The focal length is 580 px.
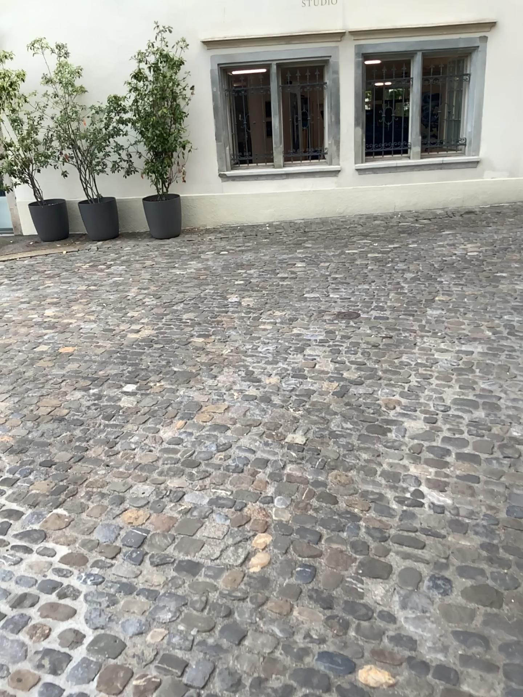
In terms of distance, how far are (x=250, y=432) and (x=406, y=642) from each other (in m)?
1.38

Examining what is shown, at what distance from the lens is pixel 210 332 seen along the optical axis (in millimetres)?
4383

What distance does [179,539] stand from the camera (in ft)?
7.42

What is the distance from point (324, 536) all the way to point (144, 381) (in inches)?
71.3

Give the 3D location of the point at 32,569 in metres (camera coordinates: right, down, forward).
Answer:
(-0.85, 0.86, 2.16)

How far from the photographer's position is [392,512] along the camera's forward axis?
2348mm

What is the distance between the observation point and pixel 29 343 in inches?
178

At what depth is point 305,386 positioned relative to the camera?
3402 mm

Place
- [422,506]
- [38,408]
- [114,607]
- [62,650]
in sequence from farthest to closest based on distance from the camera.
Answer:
[38,408] → [422,506] → [114,607] → [62,650]

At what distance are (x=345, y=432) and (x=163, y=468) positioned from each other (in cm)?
92

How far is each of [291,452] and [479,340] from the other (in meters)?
1.75

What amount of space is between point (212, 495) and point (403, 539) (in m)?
0.82

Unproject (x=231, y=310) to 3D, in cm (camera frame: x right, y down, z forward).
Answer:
(-24, -25, 481)

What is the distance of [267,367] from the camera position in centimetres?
369

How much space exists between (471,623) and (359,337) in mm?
2373

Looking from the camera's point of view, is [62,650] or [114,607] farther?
[114,607]

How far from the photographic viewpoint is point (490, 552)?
6.95 feet

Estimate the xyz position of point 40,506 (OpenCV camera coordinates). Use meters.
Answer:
(-0.96, 0.73, 2.54)

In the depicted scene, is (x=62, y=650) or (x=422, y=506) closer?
(x=62, y=650)

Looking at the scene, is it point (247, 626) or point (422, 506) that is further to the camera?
point (422, 506)

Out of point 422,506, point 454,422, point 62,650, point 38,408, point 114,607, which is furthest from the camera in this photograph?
point 38,408

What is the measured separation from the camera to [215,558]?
84.4 inches

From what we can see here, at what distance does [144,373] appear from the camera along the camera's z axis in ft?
12.4
